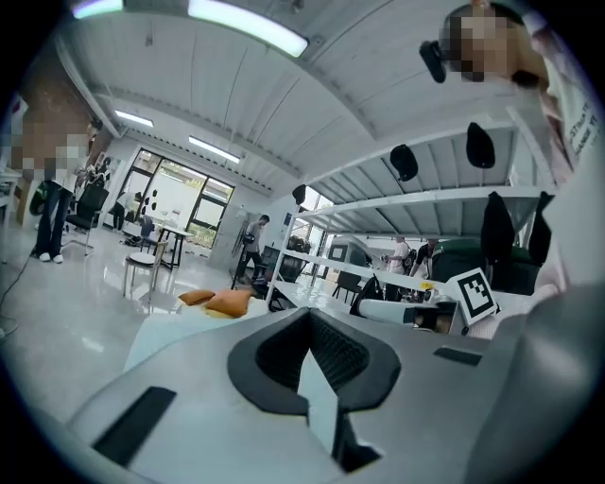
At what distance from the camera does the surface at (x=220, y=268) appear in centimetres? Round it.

about 357 centimetres

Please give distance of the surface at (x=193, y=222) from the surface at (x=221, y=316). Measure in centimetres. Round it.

about 373 centimetres

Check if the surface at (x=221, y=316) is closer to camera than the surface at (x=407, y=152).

no

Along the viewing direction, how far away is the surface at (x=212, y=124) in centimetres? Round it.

about 205 centimetres

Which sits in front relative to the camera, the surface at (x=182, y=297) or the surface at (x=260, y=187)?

the surface at (x=182, y=297)

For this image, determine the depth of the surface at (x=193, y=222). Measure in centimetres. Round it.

about 355 centimetres

